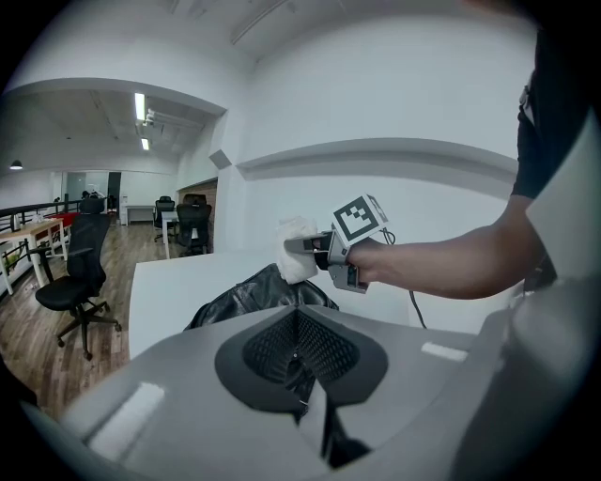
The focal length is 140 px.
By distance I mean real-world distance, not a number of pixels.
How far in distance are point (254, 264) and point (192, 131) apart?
15.428 feet

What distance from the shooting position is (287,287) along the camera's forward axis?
1.097 feet

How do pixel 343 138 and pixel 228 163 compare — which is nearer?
pixel 343 138

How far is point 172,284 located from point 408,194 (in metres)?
1.163

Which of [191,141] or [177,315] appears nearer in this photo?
[177,315]

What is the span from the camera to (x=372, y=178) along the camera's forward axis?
0.747 meters

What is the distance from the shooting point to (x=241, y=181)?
148.9 centimetres

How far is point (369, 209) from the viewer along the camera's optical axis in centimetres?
19.0

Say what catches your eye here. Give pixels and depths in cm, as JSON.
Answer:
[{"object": "cloth", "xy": [296, 270], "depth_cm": 29.8}]

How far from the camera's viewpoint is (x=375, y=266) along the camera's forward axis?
0.669 ft

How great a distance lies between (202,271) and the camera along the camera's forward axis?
0.551 metres

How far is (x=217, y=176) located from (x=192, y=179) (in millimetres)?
1644

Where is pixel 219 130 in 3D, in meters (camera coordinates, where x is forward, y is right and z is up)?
(1.289, -0.895, 1.251)

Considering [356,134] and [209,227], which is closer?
[356,134]

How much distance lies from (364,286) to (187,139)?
576.3cm

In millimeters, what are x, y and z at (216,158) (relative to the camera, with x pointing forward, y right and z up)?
(1399, -933, 929)

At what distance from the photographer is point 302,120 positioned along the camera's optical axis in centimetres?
81.9

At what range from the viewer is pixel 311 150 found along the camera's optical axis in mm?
879
